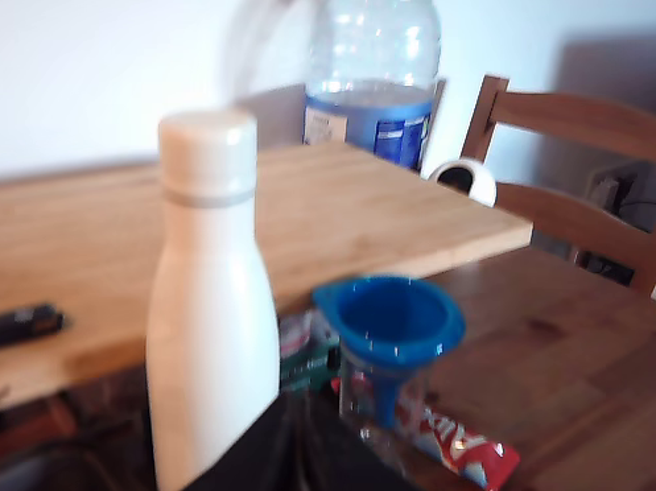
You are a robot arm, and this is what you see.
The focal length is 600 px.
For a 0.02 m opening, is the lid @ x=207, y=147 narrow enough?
no

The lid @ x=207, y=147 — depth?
24.3 cm

